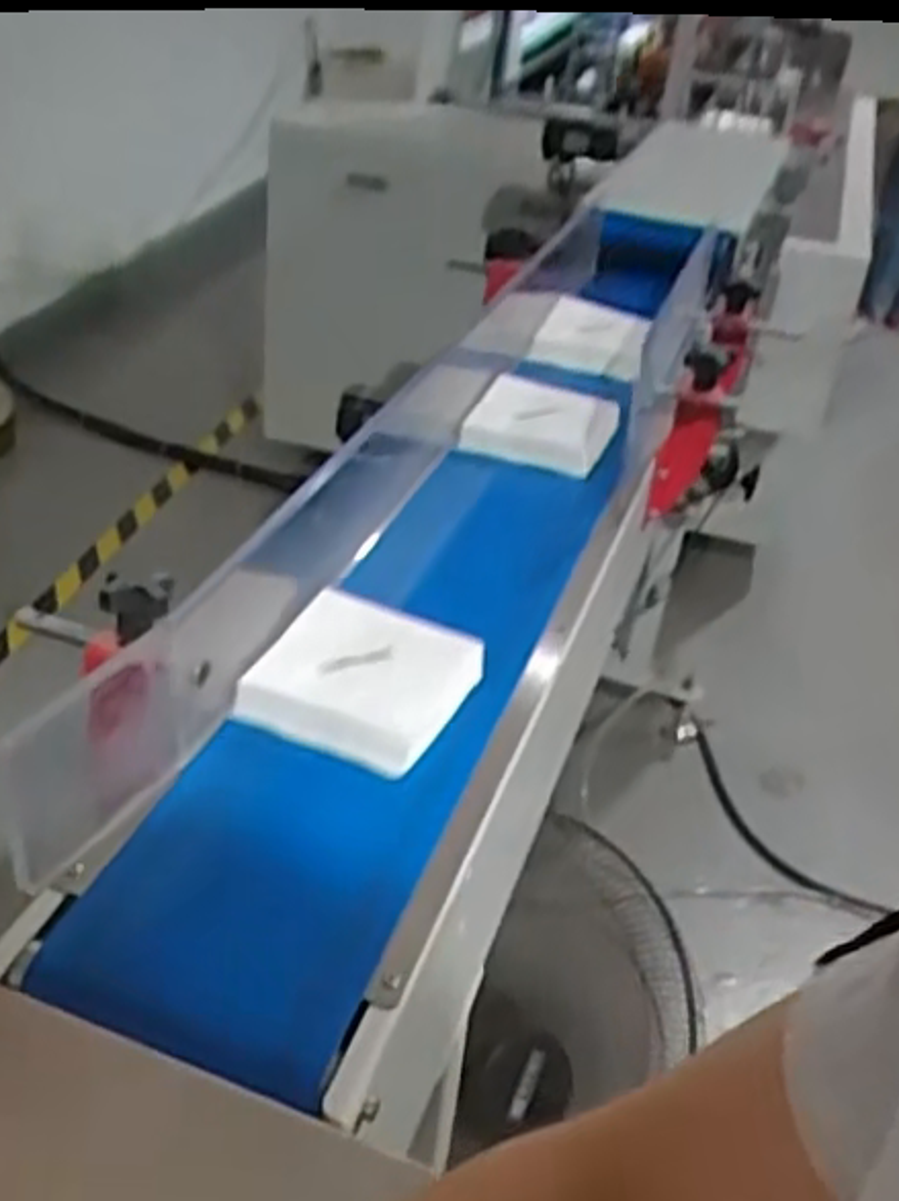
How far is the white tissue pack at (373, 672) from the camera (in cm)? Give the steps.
Endpoints: (272, 643), (456, 714)
Real span ≈ 12.4 cm
Apparent span = √((456 - 272)² + (714 - 643)²) = 197 px
Focal length ≈ 1220 px
Depth = focal length · real span / apparent span = 1220 · 12.4 / 197 = 76.8 cm
